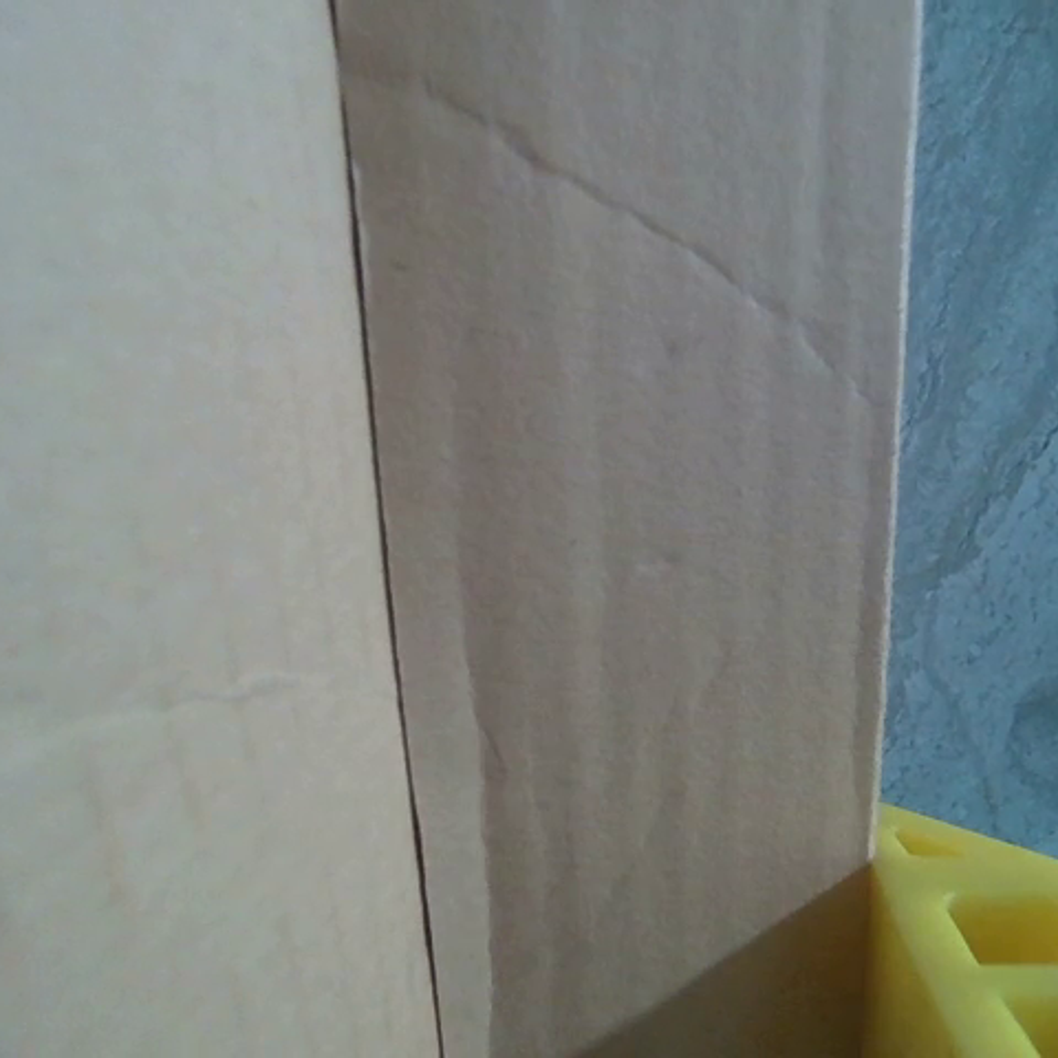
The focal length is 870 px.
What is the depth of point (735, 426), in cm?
5.9
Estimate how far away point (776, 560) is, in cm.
6.2
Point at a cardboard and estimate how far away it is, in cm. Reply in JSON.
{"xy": [631, 208], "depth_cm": 5.4}
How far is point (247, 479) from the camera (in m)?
0.047
